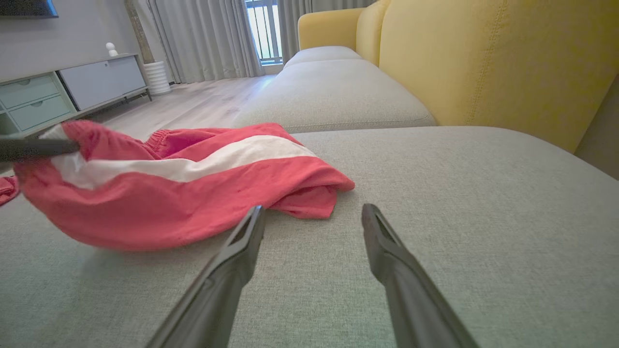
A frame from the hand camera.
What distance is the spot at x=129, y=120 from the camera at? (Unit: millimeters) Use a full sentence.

The estimated depth of the spot at x=129, y=120 from the camera is 2092 mm.

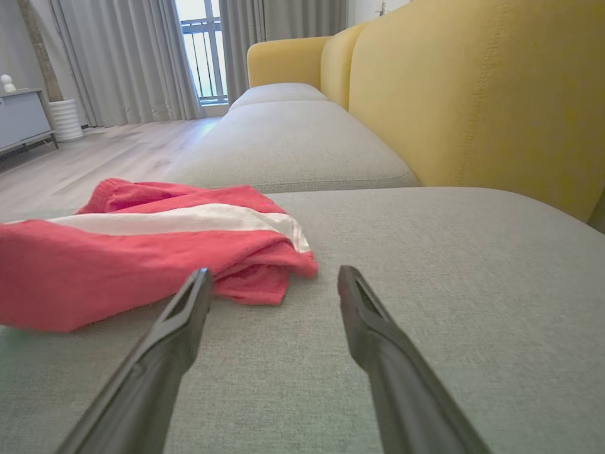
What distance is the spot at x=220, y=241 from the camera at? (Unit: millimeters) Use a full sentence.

The estimated depth of the spot at x=220, y=241 from the camera is 229 mm.

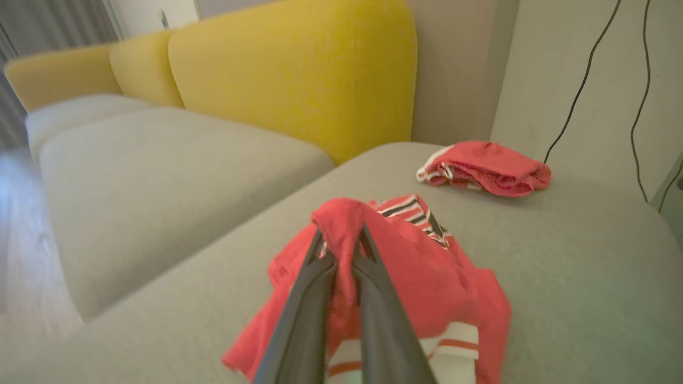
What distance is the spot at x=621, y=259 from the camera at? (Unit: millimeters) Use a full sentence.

The estimated depth of the spot at x=621, y=259 from the camera is 268 mm.

